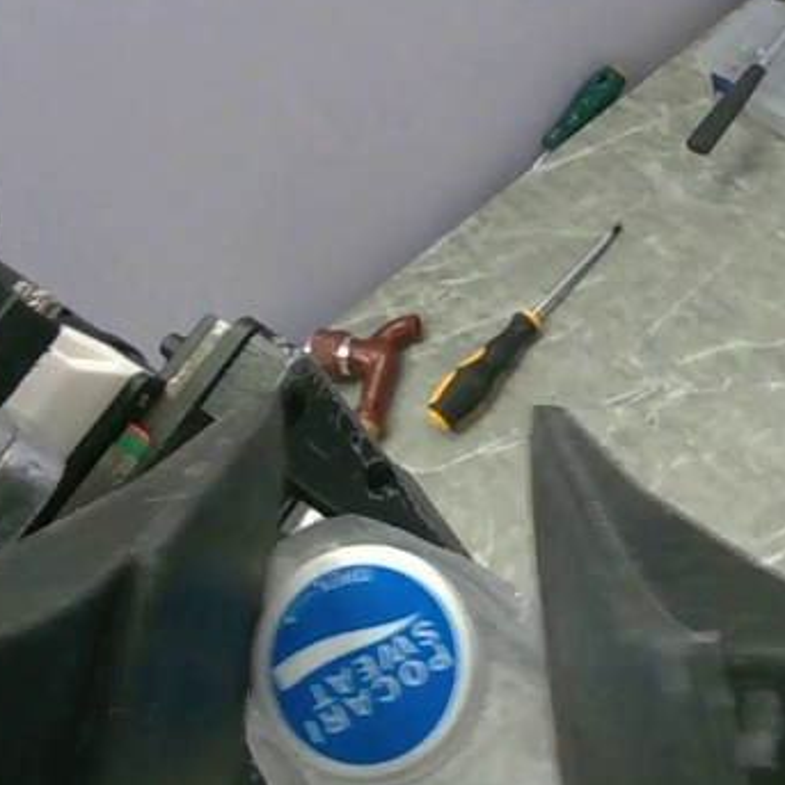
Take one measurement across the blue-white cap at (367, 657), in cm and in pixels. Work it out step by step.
True size ≈ 2.8 cm
Edges: (367, 545), (367, 779)
Apparent size = 779 - 545 = 234 px
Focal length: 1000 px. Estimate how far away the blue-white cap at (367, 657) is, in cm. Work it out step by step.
Depth = focal length × true size / apparent size = 1000 × 2.8 / 234 = 12.0 cm
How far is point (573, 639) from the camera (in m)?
0.098
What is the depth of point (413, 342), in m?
0.753
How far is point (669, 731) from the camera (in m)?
0.058
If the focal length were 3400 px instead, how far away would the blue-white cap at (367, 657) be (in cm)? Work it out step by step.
Depth = focal length × true size / apparent size = 3400 × 2.8 / 234 = 40.7 cm
